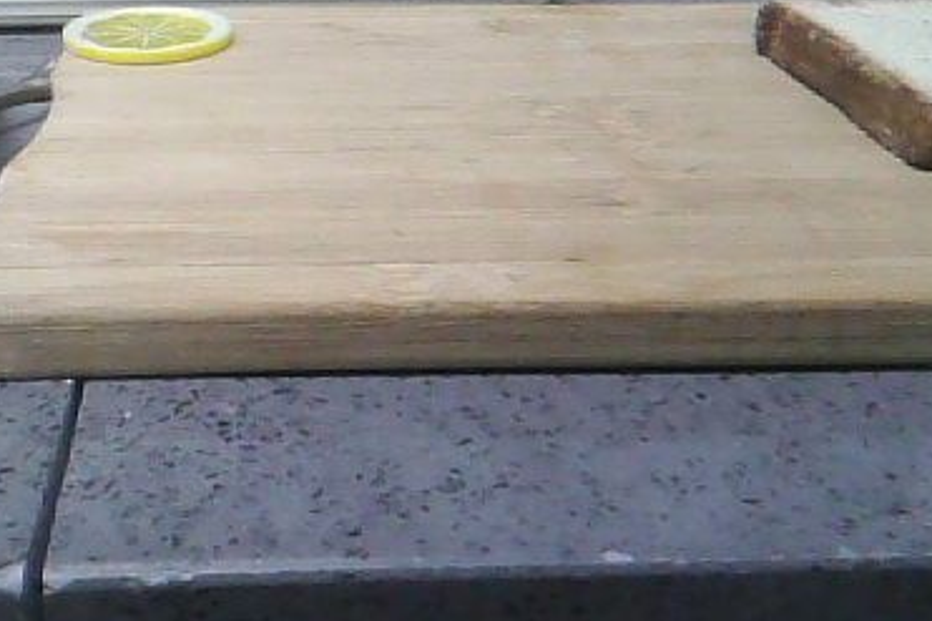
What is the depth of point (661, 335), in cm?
25.8
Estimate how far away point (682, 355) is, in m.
0.26
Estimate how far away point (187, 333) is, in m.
0.26
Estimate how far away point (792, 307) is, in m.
0.26
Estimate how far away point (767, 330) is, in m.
0.26
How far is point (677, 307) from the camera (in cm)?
25.7
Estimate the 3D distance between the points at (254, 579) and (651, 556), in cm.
6.7
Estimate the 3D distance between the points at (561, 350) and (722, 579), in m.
0.06
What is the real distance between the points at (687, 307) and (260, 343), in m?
0.09
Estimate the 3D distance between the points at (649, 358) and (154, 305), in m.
0.10
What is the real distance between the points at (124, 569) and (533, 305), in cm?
10.0
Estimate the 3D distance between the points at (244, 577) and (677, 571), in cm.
7.3
